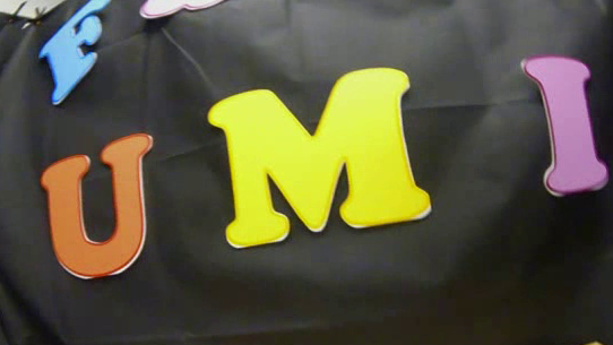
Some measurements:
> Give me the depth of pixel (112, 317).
0.611 meters from the camera.
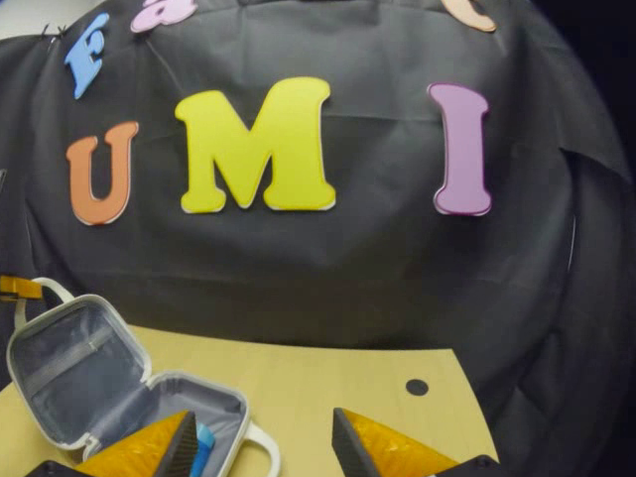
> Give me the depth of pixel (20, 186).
0.722 meters from the camera.
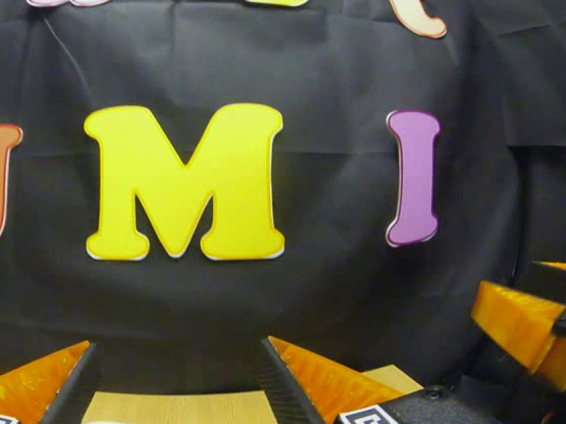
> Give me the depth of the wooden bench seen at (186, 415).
0.483 meters from the camera.
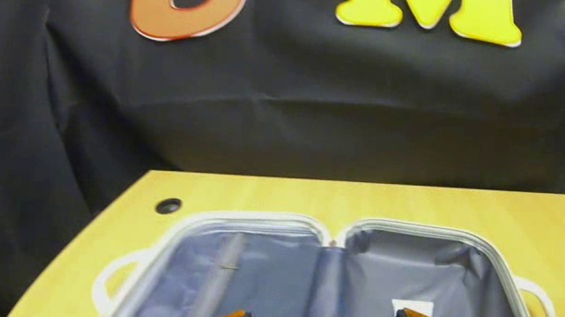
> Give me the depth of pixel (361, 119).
0.539 meters from the camera.
